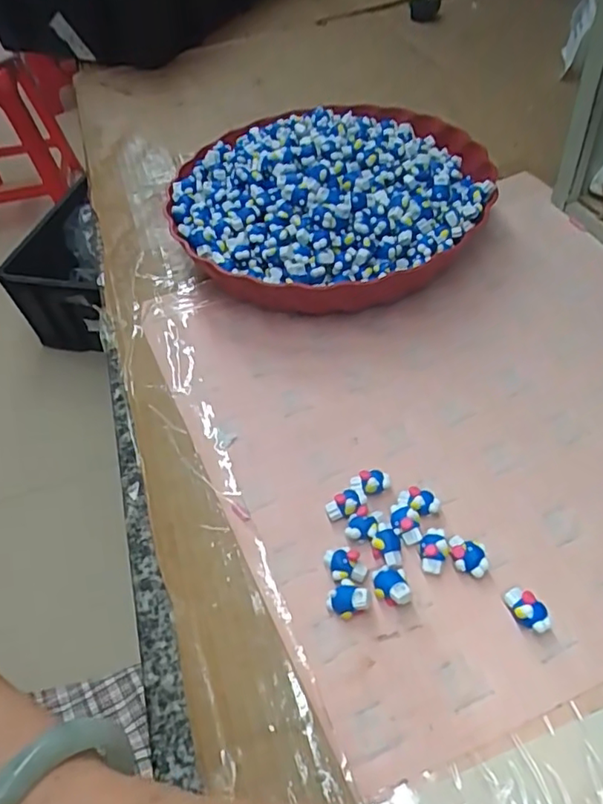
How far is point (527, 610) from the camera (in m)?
0.261
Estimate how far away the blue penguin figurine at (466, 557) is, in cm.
28.5
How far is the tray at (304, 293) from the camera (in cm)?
44.5
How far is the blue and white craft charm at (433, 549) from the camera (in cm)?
28.8
